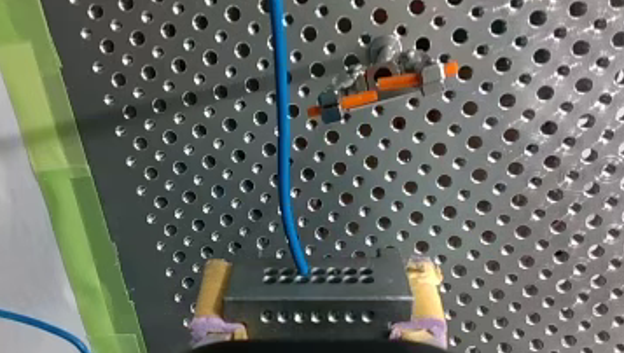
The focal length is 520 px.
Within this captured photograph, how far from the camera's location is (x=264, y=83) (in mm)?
313

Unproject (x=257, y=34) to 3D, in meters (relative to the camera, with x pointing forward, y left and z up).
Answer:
(0.306, 0.031, 0.081)

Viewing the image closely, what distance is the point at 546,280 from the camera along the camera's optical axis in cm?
32.5

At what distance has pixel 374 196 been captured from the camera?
1.075 ft

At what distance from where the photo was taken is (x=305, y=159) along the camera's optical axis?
0.323 metres

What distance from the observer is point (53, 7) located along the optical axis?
1.043 feet

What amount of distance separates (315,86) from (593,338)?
0.776 ft

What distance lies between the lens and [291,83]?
0.311 metres

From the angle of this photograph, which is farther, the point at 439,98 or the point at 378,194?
the point at 378,194

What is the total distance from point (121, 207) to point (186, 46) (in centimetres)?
11.5

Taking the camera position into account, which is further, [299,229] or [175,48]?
[299,229]

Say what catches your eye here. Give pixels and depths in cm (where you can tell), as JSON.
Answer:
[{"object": "orange-and-grey clip", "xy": [383, 88], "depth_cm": 14.8}, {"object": "blue cable", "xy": [282, 137]}, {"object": "perforated metal connector", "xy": [317, 294]}]

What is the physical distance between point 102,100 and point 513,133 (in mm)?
248

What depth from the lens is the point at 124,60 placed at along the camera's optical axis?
0.323 metres

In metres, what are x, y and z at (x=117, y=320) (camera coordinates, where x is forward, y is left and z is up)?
(0.377, 0.140, -0.104)

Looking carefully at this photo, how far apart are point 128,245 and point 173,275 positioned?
37 mm

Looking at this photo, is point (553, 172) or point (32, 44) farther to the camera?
point (32, 44)

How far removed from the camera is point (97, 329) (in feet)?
1.254
